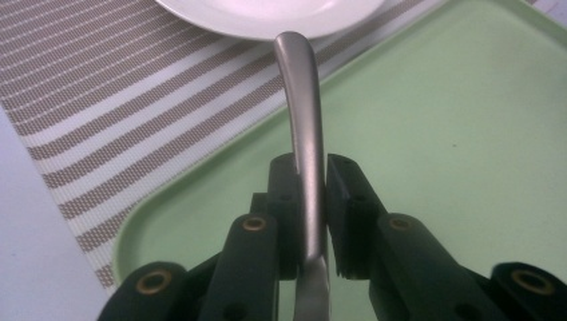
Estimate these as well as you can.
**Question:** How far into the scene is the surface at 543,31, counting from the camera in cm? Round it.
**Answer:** 25

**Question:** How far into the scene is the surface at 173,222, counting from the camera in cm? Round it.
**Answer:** 16

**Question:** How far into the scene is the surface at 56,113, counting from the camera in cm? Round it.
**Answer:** 19

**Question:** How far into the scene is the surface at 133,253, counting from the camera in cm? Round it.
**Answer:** 15

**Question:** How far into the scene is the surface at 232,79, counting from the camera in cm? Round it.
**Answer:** 21

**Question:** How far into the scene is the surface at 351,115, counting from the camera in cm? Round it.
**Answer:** 20

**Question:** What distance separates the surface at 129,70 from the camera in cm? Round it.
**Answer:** 21

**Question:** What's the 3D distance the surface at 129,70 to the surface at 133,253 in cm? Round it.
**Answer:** 13

